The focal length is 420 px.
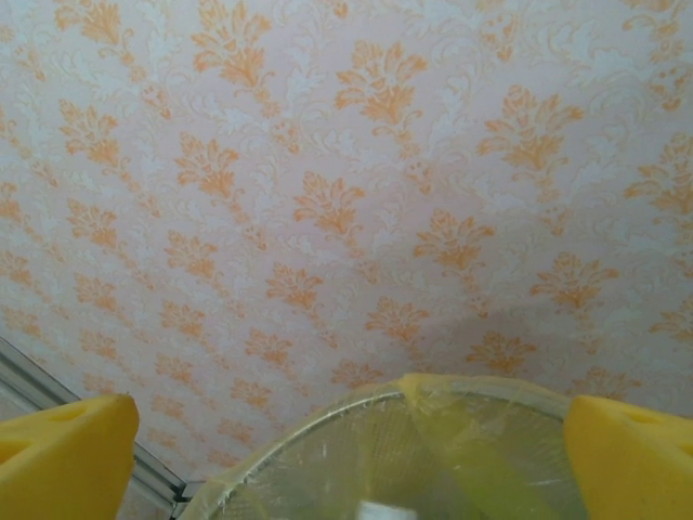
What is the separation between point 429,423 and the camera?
0.703 ft

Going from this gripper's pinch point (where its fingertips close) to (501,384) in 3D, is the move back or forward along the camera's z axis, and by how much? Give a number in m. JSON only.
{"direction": "forward", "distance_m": 0.104}

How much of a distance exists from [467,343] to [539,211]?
0.457ft

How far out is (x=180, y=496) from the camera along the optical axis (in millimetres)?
669

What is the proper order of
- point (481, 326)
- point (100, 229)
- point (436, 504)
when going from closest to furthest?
point (436, 504)
point (481, 326)
point (100, 229)

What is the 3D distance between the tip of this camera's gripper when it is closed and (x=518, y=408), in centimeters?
13.0

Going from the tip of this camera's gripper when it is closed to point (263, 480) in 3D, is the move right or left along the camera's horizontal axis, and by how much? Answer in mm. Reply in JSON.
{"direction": "left", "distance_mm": 48}

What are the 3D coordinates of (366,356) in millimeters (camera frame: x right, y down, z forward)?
(15, 96, 406)

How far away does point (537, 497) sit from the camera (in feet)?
0.714

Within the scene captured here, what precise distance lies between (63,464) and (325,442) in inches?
7.14

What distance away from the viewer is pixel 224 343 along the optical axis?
0.442 meters

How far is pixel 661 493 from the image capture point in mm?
67

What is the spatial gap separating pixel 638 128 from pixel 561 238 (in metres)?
0.082

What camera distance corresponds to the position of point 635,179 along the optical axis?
0.255m

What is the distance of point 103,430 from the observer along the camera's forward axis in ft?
0.267

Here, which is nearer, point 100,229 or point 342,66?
point 342,66

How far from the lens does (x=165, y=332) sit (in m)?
0.452

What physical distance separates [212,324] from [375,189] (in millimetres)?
234

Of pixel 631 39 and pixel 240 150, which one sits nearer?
pixel 631 39

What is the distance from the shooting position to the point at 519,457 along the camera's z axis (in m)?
0.207

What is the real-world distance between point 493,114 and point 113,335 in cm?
45.3

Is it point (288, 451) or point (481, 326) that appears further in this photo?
point (481, 326)

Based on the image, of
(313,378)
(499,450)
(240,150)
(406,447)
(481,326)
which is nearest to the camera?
(499,450)

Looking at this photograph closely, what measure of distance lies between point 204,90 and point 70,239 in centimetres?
22.2

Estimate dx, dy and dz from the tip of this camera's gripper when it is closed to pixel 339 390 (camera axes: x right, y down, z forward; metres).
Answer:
(-0.013, 0.107, 0.355)

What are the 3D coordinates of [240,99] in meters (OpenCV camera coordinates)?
(-0.072, -0.103, 0.277)

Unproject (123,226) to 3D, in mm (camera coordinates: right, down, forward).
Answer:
(-199, -26, 369)
